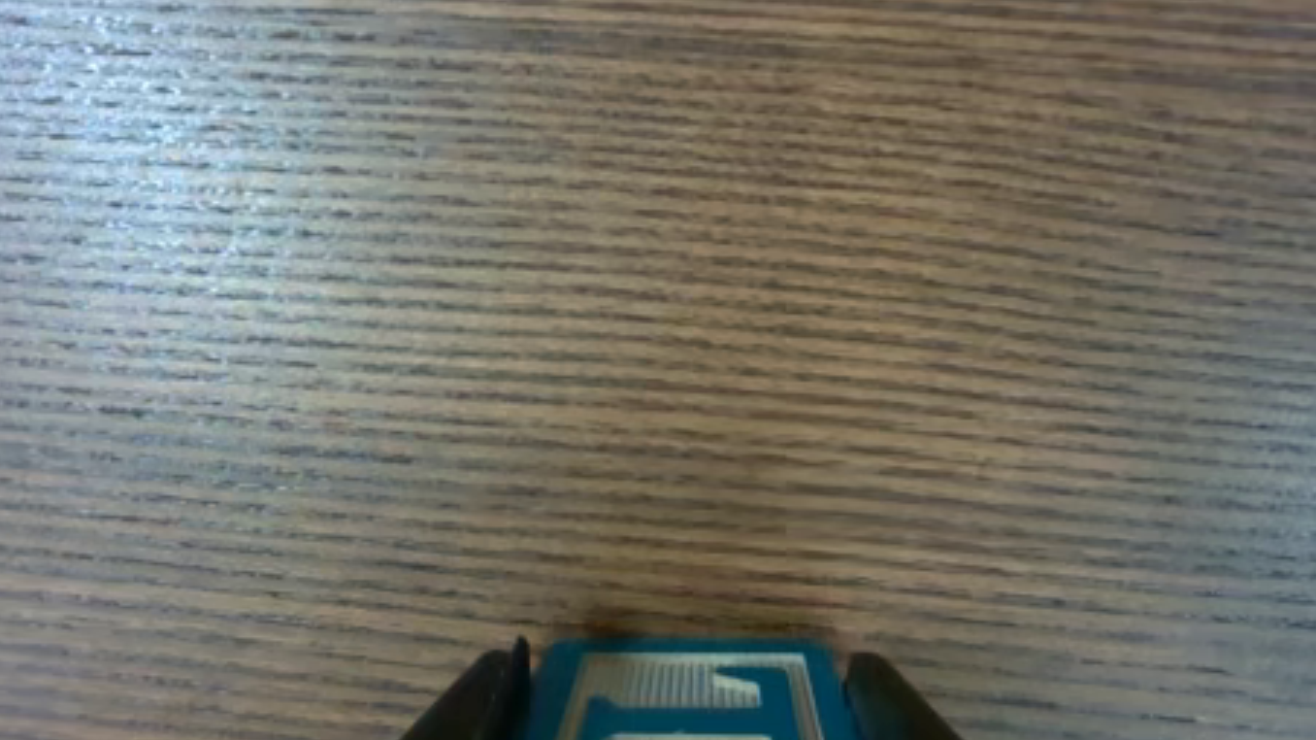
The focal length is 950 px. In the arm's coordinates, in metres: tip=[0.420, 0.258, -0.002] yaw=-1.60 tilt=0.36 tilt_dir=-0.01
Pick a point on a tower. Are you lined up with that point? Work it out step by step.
Tower: at (679, 709)
Going straight down, the gripper lands at: (682, 696)
Gap right in the image ≈ 0.000 m
Gap up in the image ≈ 0.003 m
Image right, in the arm's axes = (cos(yaw), sin(yaw)) = (cos(-1.60), sin(-1.60)) = (-0.029, -1.000)
Image up, in the arm's axes = (-sin(yaw), cos(yaw)) = (1.000, -0.029)
Move = gap right * image right + gap up * image up = 0.000 * (-0.029, -1.000) + 0.003 * (1.000, -0.029) = (0.003, 0.000) m
New position = tip + move = (0.420, 0.258) + (0.003, 0.000) = (0.423, 0.258) m
Length of the move = sqrt(0.003^2 + 0.000^2) = 0.003 m
Lined up (within 0.02 m)? 0.003 < 0.02, so yes
